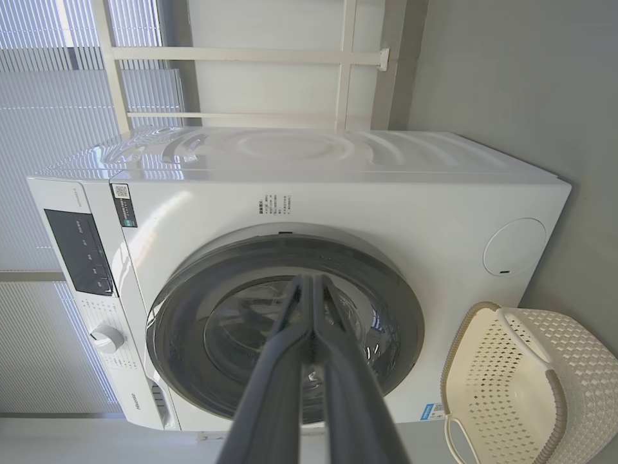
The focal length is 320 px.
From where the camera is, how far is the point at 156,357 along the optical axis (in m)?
0.517

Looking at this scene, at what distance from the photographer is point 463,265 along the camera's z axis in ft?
1.631

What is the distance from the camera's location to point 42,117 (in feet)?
3.261

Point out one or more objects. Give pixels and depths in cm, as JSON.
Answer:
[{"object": "washing machine", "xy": [406, 193], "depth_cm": 43.6}]

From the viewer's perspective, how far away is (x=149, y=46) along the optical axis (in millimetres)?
863

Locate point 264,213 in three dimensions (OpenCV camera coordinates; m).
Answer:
(-0.061, -0.026, 0.441)

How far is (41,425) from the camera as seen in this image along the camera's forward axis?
54.41 inches

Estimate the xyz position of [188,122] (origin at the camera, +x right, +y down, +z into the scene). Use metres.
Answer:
(-0.397, -0.362, 1.026)

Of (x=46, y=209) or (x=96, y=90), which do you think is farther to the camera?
(x=96, y=90)

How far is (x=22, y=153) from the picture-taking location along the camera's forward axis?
1.027 m

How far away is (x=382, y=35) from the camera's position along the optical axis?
3.182ft

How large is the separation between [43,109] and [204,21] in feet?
1.997

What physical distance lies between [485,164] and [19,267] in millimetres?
1592

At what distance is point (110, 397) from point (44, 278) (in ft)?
2.270

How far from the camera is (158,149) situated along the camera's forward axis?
54.7 cm

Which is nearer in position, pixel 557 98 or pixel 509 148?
pixel 557 98

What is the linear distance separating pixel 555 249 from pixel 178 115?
104.0 centimetres

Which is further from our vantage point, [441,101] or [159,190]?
[441,101]
